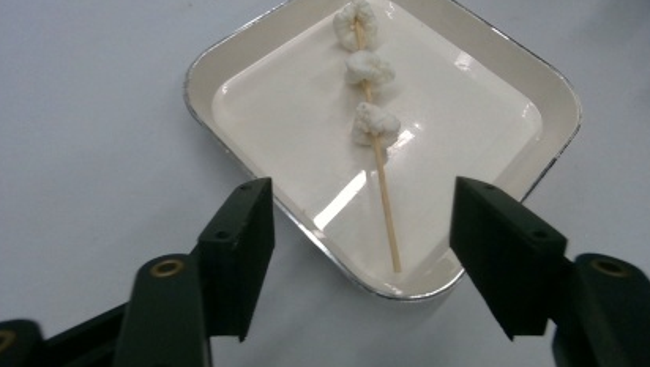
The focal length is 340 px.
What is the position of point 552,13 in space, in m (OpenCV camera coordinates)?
(0.148, -0.111, 0.220)

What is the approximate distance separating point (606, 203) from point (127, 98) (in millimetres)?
242

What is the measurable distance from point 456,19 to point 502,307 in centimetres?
16.9

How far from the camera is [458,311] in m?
0.139

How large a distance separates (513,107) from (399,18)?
8.4 cm

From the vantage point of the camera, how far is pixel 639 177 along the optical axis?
6.74 inches

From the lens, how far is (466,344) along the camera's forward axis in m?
0.134

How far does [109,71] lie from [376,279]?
169 mm

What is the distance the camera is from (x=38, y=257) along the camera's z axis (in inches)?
5.41

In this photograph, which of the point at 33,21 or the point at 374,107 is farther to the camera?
the point at 33,21

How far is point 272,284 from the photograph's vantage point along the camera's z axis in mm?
139

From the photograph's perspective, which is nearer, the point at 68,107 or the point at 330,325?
the point at 330,325

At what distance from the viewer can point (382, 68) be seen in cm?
18.0

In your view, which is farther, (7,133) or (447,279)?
(7,133)

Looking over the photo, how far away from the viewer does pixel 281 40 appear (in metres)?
0.188

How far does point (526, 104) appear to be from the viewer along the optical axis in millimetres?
182

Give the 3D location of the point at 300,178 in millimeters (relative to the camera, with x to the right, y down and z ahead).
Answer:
(-11, -2, 158)

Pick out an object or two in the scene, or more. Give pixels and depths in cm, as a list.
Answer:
- skewer [385,203]: 15.5 cm
- tray [229,54]: 17.1 cm
